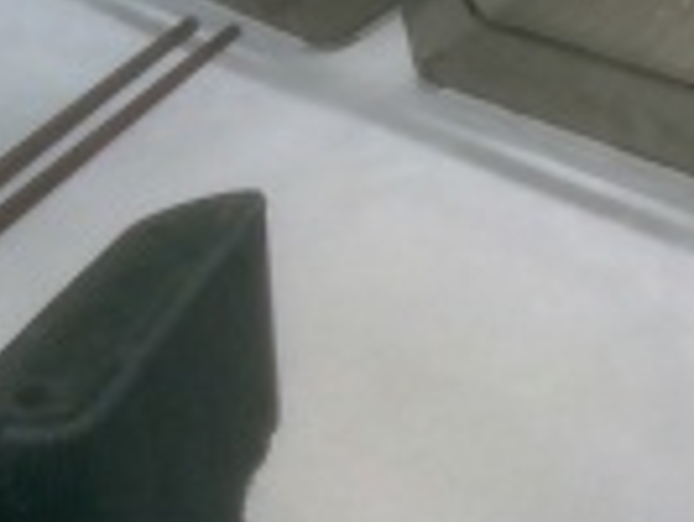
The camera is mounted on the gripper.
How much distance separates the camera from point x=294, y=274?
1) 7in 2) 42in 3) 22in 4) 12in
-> 4
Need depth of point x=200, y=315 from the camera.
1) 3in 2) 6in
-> 1
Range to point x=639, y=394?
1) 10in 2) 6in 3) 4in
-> 1
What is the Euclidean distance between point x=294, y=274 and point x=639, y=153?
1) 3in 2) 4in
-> 2
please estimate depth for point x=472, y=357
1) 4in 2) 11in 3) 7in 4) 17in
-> 2
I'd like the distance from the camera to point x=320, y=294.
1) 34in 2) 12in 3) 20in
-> 2
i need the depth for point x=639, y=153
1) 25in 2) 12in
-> 2
